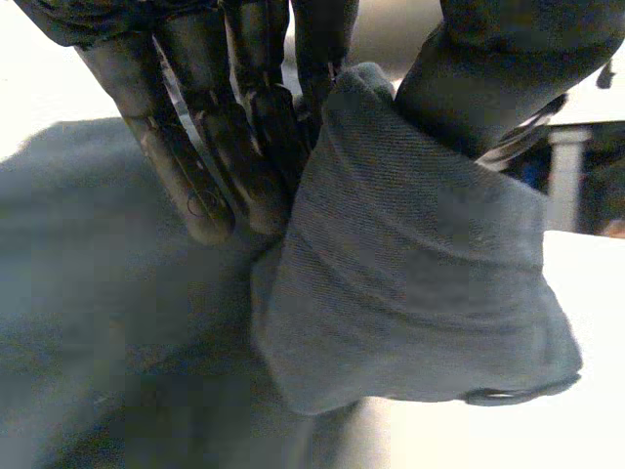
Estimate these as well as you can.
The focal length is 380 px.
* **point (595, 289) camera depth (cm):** 40
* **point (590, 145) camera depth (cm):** 146
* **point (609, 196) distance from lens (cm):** 163
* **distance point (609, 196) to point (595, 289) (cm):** 158
